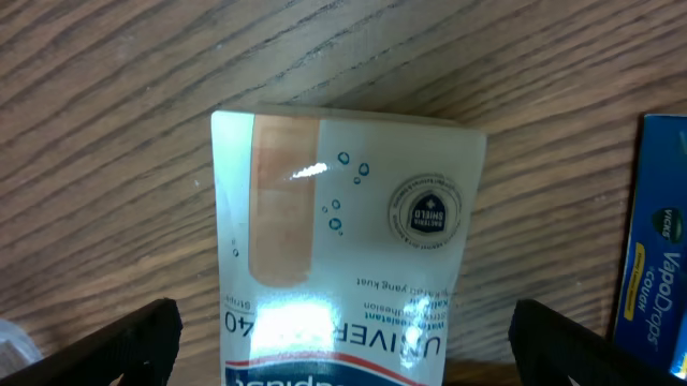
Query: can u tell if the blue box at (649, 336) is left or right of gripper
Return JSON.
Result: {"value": "right"}
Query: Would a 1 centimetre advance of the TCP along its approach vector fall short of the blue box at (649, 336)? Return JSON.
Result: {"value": true}
